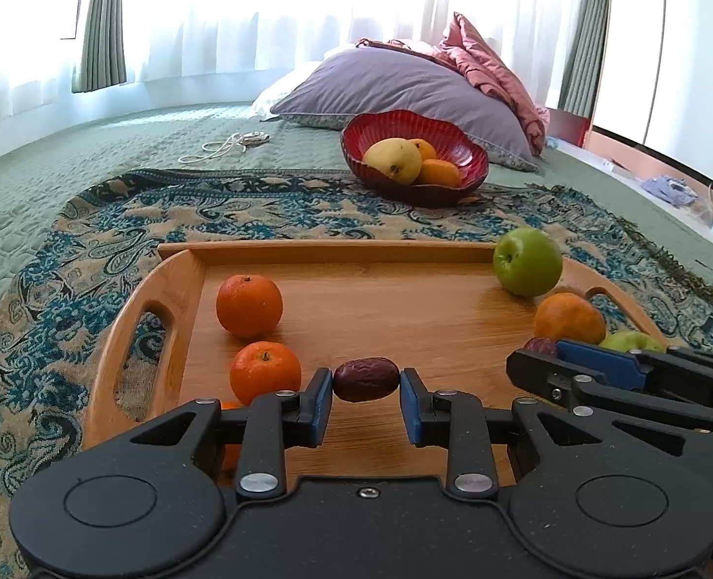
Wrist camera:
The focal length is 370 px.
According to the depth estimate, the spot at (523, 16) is 1.172m from the camera.
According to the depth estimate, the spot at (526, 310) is 0.266m from the camera.
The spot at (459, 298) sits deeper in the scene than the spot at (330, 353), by 0.058m.
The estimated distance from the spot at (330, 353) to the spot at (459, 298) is 0.115m.
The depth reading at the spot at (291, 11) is 1.156m.
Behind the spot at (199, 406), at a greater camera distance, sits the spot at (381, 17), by 1.103m.
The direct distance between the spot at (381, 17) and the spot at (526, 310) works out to 1.464m.
